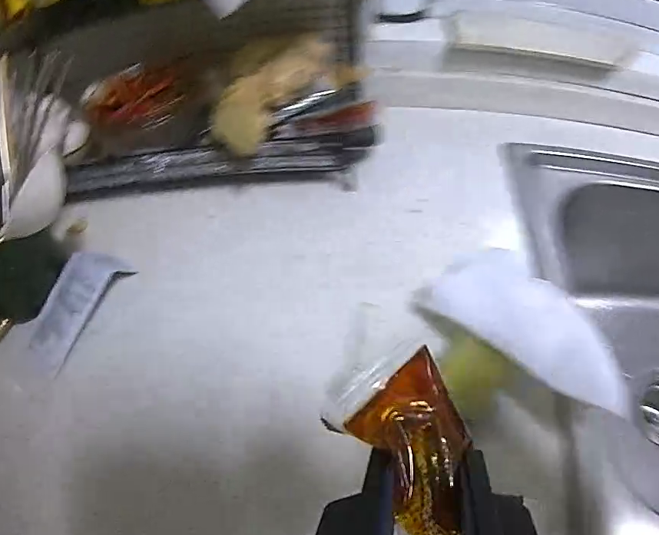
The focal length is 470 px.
Looking through the camera, the oily sauce sachet @ [417, 437] is about 0.104 meters away.
The extra depth of the point at [175, 107] over the point at [203, 364] is 0.099 meters.
How much farther the point at [610, 150] is than the point at [437, 412] from the camera: 0.314 meters.
The distance between the camera and the point at [215, 222] comes out to 0.387 meters.
The distance from the camera to the point at [626, 222] is 0.422 meters.
In this image, the depth of the point at [77, 213] is roughly 0.424 meters.
